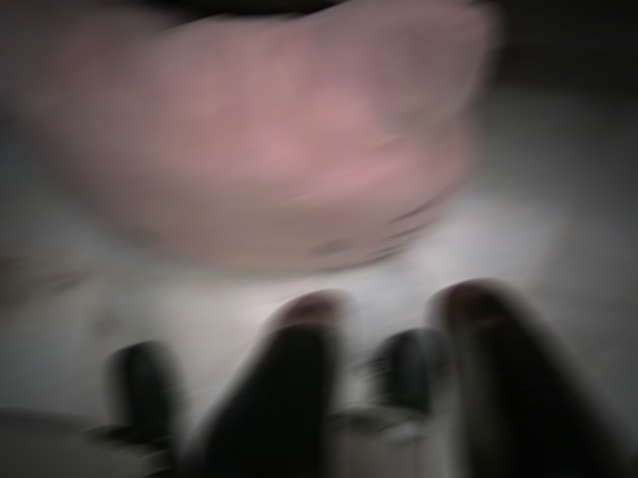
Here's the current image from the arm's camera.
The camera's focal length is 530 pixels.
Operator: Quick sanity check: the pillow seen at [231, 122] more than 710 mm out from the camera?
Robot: Nope.
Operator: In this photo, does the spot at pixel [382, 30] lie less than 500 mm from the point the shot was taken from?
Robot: Yep.
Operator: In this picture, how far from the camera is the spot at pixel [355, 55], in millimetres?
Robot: 349 mm.
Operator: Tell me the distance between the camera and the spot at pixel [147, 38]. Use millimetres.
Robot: 377 mm.
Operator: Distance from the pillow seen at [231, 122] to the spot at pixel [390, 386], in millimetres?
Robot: 359 mm.
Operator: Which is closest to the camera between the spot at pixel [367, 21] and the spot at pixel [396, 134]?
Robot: The spot at pixel [367, 21].
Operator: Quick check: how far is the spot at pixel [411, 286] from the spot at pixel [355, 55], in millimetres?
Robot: 343 mm.
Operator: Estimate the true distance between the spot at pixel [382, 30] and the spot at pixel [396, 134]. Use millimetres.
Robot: 82 mm.
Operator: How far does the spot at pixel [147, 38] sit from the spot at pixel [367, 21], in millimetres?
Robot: 156 mm.
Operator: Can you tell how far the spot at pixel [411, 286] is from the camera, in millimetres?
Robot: 628 mm.
